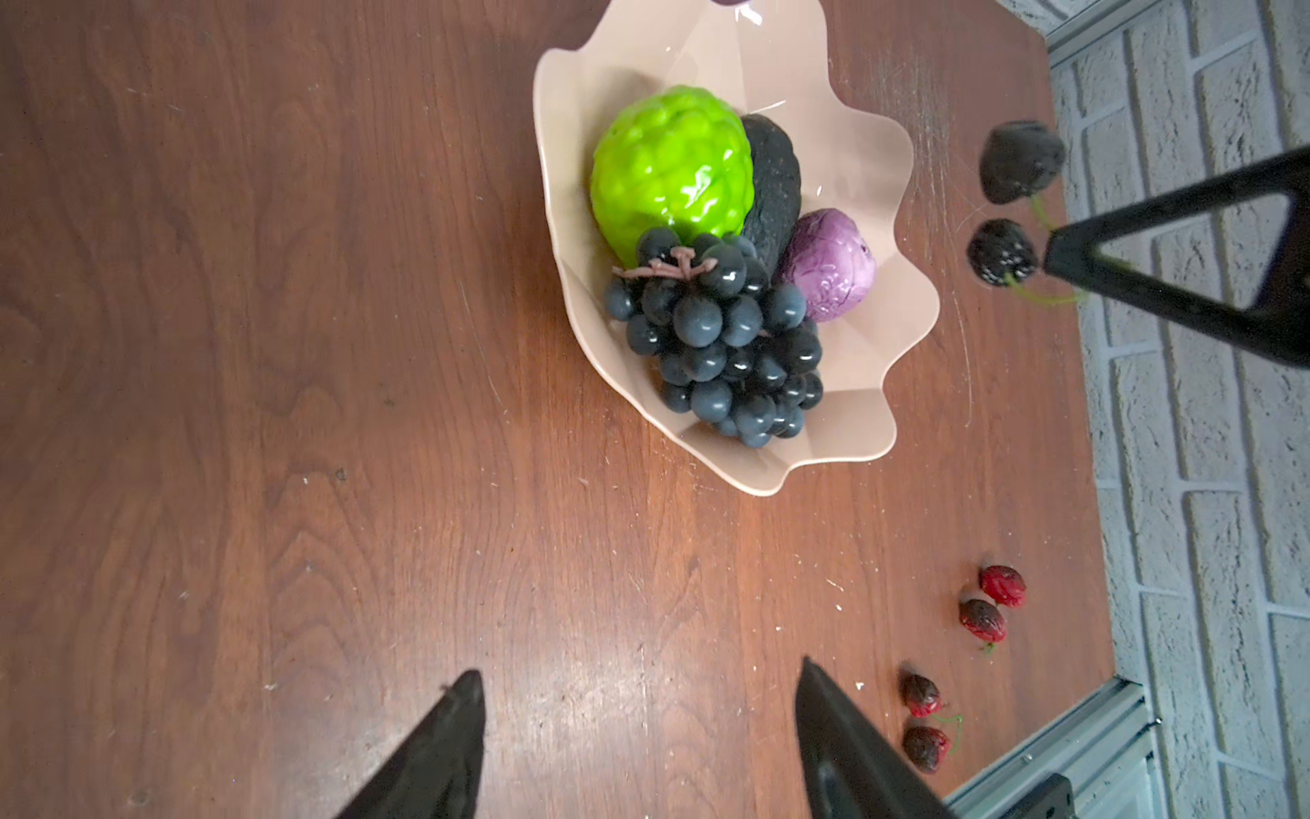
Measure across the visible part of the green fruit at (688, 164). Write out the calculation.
True size ~ 7.2 cm
Opposite edges: (592, 197), (748, 145)
Apparent size = sqrt((748 - 592)**2 + (197 - 145)**2) = 164 px
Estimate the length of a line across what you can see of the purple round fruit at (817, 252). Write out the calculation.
True size ~ 5.4 cm
Opposite edges: (796, 225), (858, 303)
Apparent size = sqrt((858 - 796)**2 + (303 - 225)**2) = 100 px
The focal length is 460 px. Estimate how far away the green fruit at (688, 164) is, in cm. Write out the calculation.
Distance from the camera = focal length * true size / apparent size = 460 * 7.2 / 164 = 20.2 cm
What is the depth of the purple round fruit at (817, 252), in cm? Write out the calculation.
Distance from the camera = focal length * true size / apparent size = 460 * 5.4 / 100 = 24.8 cm
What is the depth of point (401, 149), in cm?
21.3
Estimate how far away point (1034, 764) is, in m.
0.421
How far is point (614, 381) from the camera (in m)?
0.183
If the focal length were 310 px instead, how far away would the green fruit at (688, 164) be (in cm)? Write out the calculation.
Distance from the camera = focal length * true size / apparent size = 310 * 7.2 / 164 = 13.6 cm
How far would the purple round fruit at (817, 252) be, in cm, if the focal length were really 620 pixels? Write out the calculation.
Distance from the camera = focal length * true size / apparent size = 620 * 5.4 / 100 = 33.5 cm
